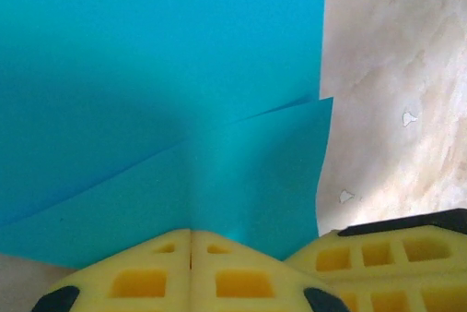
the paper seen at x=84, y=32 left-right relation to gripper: Left
